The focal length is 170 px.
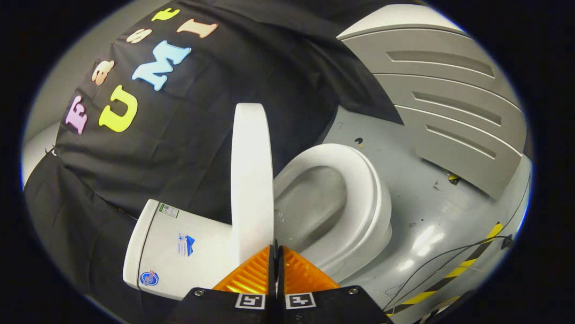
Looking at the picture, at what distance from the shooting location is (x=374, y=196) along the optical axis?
0.857ft

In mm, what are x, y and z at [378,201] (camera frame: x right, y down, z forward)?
(154, 73, 258)

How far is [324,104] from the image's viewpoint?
1.150m

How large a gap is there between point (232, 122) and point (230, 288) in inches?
39.83

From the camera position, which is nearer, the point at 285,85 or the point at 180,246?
the point at 180,246

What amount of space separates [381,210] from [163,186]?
1.159 m

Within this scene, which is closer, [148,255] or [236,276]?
[236,276]

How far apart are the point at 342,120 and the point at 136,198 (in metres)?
1.515

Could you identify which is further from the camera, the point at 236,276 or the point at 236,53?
the point at 236,53

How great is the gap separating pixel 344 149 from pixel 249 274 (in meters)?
0.333

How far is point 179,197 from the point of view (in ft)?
3.155

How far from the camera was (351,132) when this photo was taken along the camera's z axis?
0.972 meters

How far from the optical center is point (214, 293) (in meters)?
0.057

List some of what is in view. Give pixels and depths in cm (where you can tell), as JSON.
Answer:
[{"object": "open seat ring", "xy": [365, 188]}, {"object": "yellow-black striped tape", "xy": [458, 269]}, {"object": "tank", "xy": [173, 248], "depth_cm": 31.8}, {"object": "bowl", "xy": [314, 205]}, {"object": "grey ribbed panel", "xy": [456, 114]}]

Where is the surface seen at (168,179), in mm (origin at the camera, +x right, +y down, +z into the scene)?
(-750, 115, 915)

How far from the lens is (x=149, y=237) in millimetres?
295

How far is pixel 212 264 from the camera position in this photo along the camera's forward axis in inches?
13.45

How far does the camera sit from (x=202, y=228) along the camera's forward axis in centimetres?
44.0
